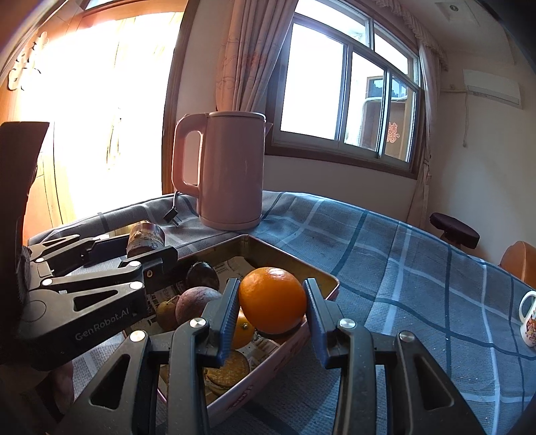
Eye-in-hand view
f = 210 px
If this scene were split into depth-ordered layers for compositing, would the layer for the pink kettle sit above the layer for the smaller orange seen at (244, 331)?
No.

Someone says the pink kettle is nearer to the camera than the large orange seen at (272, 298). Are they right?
No.

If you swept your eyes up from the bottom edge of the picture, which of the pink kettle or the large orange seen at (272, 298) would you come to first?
The large orange.

